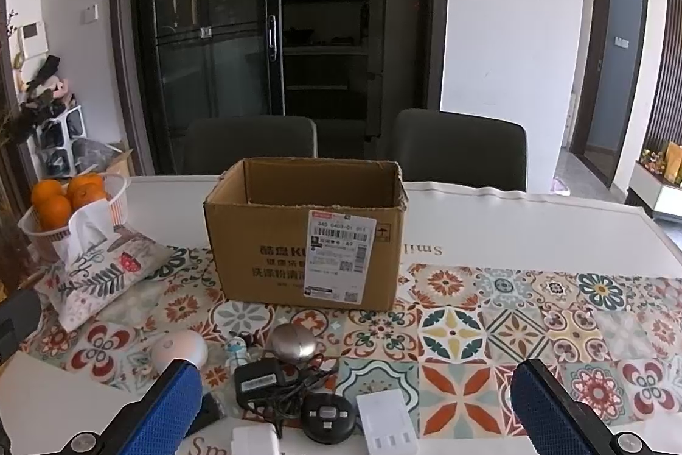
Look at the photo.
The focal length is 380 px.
the open cardboard box - width: 9 inches
